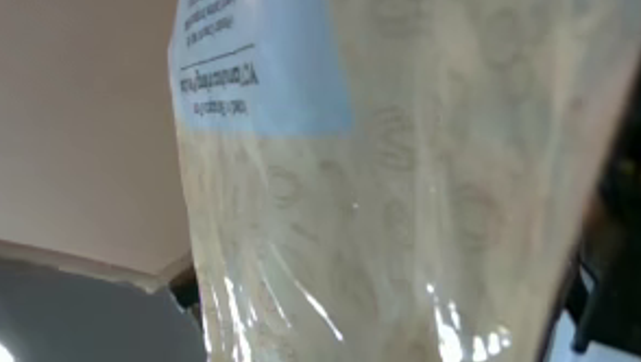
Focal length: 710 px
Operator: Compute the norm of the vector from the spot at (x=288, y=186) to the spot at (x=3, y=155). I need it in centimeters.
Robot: Around 70.5 centimeters, point to point.
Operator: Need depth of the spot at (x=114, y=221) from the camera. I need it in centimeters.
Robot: 97.1 centimeters from the camera.
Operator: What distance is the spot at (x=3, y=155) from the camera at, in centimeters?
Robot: Around 73.8 centimeters.
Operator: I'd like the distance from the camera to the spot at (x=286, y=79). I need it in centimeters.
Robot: Roughly 10.7 centimeters.
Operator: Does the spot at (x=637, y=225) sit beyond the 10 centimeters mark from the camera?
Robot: Yes
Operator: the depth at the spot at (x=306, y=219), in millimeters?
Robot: Around 105 millimeters.
